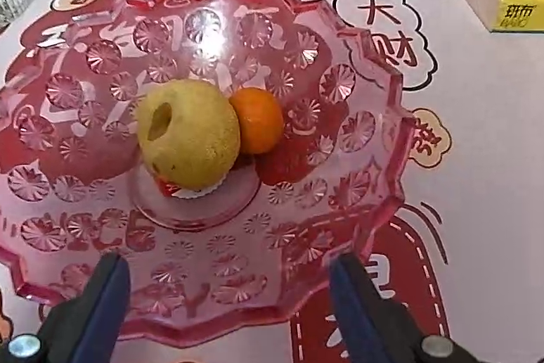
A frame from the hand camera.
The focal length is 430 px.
Hey, the place where the small orange at (256, 107) is: how would the yellow pear at (186, 124) have to move to get there, in the camera's left/right, up/down and forward/back? Measure in metres. Positive means left and up and forward. Format: JSON
Answer: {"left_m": -0.043, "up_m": 0.012, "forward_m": 0.029}
Does the width of the yellow pear fall short of 0.1 m? Format: JSON
Answer: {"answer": true}
